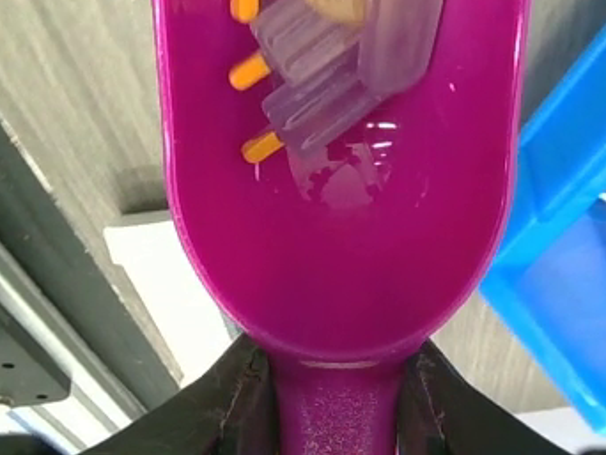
What's the depth to point x=254, y=436?
[1] 35.7 centimetres
[2] 9.0 centimetres
[3] 17.9 centimetres
[4] 71.2 centimetres
=> 2
What's the depth to point x=590, y=241?
[1] 17.8 centimetres
[2] 27.0 centimetres
=> 2
What's the depth to point x=78, y=277?
[1] 103.7 centimetres
[2] 35.1 centimetres
[3] 60.3 centimetres
=> 2
What's the depth to point x=4, y=392?
[1] 19.3 centimetres
[2] 40.2 centimetres
=> 2
What's the depth to point x=397, y=158?
[1] 13.2 centimetres
[2] 61.2 centimetres
[3] 28.4 centimetres
=> 1
